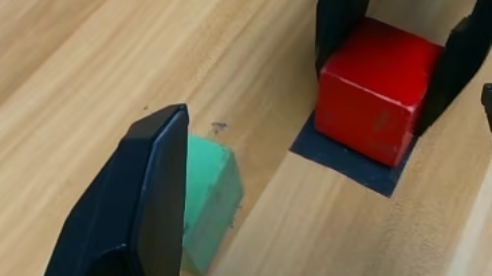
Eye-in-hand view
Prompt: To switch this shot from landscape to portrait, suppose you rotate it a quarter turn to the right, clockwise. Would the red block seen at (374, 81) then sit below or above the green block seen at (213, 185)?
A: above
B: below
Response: B

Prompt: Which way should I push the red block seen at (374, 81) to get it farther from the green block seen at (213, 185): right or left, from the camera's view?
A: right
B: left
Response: A

